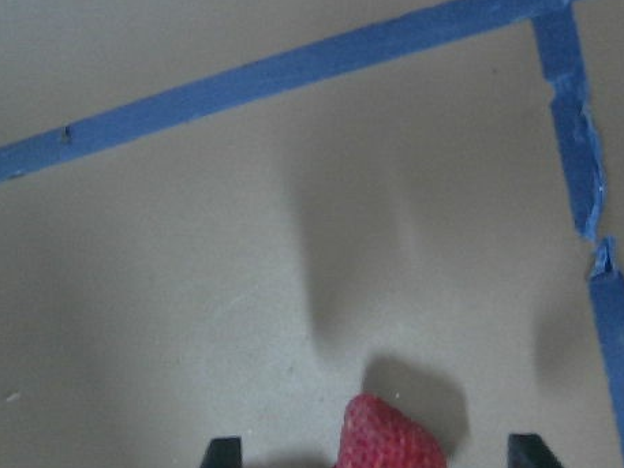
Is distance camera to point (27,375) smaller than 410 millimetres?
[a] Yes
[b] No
a
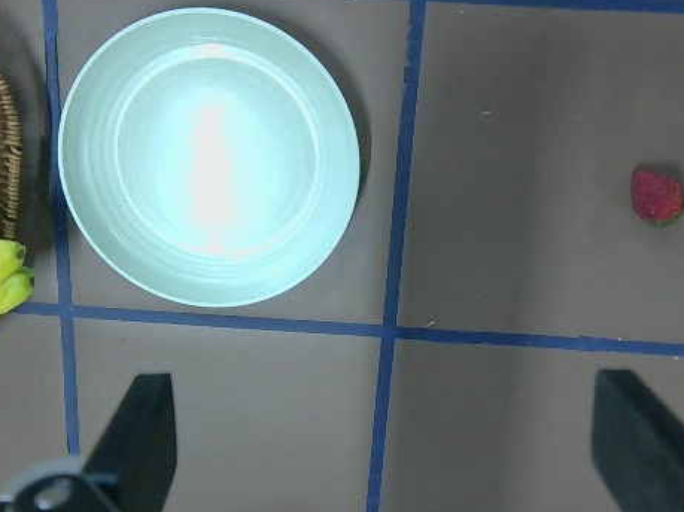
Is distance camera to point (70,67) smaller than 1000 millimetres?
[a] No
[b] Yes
b
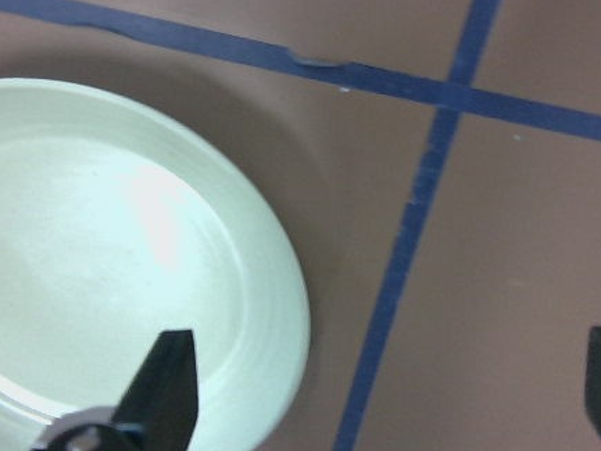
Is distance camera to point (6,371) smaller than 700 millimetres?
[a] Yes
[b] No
a
